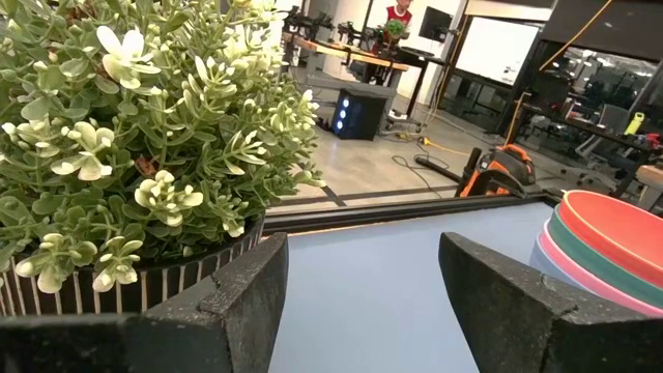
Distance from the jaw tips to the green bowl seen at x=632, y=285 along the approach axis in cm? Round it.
15

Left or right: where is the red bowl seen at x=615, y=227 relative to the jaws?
right

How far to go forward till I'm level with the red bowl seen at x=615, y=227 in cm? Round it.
25

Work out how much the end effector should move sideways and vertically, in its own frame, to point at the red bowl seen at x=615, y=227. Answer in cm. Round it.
right: 31 and down: 12

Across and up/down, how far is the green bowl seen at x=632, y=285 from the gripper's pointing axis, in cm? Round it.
right: 25 and down: 12

